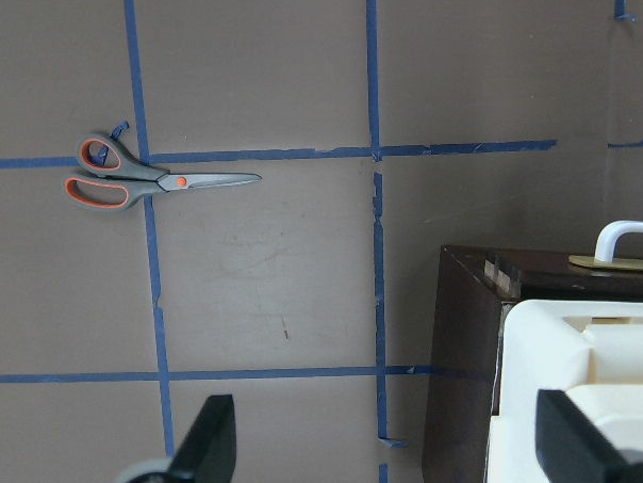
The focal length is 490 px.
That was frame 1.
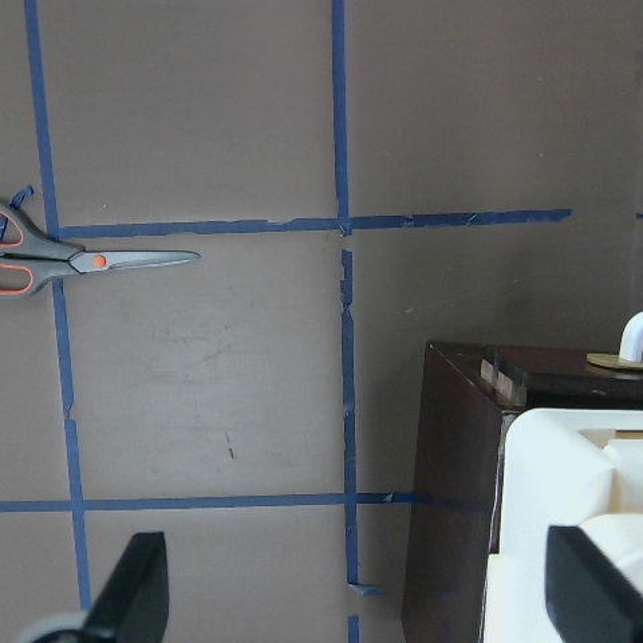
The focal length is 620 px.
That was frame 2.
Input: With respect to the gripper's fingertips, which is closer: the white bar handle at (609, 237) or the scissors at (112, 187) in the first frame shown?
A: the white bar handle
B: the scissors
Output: A: the white bar handle
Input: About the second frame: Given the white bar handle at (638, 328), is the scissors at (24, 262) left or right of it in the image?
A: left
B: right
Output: A: left
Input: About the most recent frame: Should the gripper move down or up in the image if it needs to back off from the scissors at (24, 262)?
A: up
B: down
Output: B: down
